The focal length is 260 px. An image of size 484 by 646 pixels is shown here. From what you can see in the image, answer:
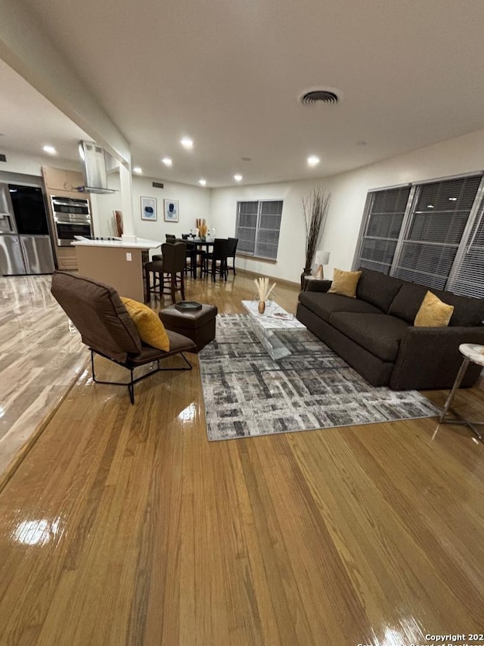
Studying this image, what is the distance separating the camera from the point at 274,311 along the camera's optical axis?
313cm

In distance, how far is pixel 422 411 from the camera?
2205mm

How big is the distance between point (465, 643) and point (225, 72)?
3.52m

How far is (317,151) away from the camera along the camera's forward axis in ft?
12.8

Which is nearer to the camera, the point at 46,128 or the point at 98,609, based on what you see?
the point at 98,609

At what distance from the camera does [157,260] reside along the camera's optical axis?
496cm

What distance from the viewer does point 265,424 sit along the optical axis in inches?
76.0

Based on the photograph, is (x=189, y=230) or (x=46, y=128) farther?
(x=189, y=230)

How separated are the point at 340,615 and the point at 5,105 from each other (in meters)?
5.41

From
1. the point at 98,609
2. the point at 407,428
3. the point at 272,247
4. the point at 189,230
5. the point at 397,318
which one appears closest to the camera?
the point at 98,609

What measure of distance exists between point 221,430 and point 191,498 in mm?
504

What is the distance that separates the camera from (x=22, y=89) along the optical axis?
2709mm

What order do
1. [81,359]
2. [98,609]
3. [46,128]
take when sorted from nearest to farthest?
[98,609]
[81,359]
[46,128]

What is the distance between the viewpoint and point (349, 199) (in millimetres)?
4977

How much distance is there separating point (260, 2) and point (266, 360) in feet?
8.57

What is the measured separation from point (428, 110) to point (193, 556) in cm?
383

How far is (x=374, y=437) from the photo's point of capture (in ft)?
6.25

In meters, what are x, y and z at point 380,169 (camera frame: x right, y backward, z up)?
(2.26, -4.20, 2.51)

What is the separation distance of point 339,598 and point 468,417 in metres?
1.94

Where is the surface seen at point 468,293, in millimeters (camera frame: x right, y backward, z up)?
(2642, -3005, 350)

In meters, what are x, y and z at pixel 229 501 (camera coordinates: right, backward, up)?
(-0.07, -1.39, -0.95)

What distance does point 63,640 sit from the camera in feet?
2.94

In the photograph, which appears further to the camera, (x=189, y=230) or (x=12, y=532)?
(x=189, y=230)
